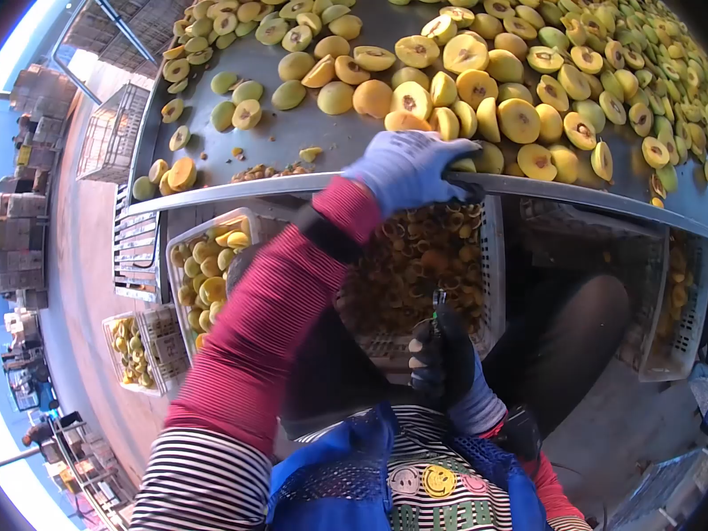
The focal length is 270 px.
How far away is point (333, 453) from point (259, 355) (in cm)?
15.0

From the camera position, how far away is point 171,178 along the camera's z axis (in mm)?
416

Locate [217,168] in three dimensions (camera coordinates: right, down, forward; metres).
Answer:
(-0.255, -0.181, 0.438)

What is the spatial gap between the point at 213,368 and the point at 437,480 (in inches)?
9.08

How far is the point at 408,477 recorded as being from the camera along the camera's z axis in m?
0.193

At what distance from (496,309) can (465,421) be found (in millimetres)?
251

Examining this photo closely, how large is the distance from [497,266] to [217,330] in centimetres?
44.8

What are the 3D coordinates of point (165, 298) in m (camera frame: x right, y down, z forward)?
(-0.719, 0.122, 0.847)

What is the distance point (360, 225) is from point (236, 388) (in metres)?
0.170

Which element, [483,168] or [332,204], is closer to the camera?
[332,204]

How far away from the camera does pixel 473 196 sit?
0.265m

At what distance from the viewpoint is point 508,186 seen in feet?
0.868

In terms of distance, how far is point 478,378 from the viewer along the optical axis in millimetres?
272

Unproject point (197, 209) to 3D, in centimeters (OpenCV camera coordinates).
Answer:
(-63.9, -23.1, 96.1)

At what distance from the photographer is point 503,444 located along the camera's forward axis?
22.5 cm

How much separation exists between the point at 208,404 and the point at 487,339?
532 millimetres

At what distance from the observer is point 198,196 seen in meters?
0.391

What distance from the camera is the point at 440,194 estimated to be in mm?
260

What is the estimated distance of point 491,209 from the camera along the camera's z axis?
1.467 ft
